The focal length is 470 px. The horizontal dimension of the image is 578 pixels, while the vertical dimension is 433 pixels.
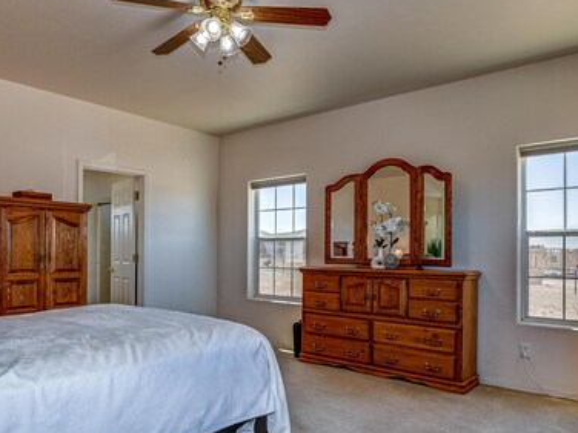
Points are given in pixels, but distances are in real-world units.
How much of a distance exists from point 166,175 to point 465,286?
3.35m

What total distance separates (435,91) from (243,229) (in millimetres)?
2625

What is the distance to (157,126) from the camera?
5239 mm

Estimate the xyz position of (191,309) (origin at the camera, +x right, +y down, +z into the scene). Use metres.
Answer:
(-1.20, 1.14, 5.54)

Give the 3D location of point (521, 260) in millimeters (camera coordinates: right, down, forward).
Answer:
(1871, 364, 3997)

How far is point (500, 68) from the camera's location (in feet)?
13.2

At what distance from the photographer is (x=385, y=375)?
13.5 feet

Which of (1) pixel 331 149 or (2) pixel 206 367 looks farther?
(1) pixel 331 149

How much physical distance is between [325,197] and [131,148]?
2.16m

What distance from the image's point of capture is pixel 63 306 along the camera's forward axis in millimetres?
3735

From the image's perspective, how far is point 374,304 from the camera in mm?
4222

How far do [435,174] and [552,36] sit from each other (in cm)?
133

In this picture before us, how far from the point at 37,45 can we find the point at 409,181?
130 inches

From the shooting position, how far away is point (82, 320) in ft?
7.98

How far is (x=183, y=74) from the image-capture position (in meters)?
3.86

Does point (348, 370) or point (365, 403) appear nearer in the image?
point (365, 403)

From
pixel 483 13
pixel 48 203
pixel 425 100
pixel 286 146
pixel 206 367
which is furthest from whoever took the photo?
pixel 286 146

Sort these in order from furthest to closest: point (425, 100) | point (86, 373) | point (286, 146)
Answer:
point (286, 146) → point (425, 100) → point (86, 373)

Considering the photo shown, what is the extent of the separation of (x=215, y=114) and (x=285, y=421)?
11.5 ft

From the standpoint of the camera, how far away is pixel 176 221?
5.42 meters

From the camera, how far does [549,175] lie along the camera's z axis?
399 cm

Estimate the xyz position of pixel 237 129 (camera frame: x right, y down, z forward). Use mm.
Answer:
(-655, -1066, 5757)
